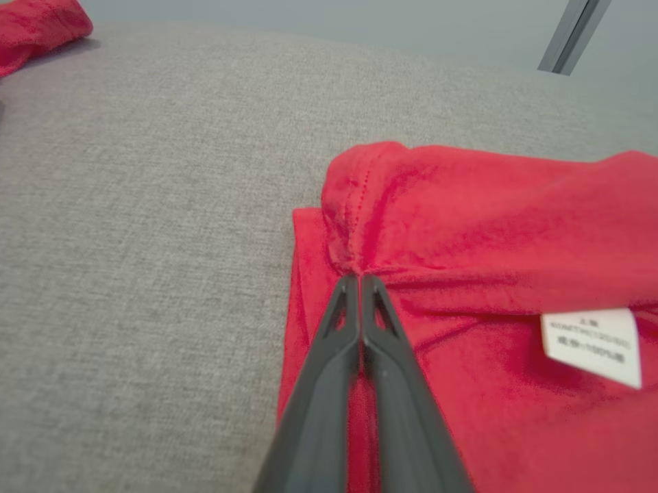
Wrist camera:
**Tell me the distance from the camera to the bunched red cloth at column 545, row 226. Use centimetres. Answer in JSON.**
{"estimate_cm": 12.4}

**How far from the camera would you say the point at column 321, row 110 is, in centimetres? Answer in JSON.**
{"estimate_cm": 19.6}

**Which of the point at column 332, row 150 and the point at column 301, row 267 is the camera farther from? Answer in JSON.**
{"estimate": "point at column 332, row 150"}

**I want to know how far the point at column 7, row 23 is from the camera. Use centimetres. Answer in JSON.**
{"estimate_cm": 21.9}

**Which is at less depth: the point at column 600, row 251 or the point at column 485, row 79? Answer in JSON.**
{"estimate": "point at column 600, row 251"}

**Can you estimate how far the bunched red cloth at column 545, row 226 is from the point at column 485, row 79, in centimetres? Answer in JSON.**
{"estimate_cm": 18.1}

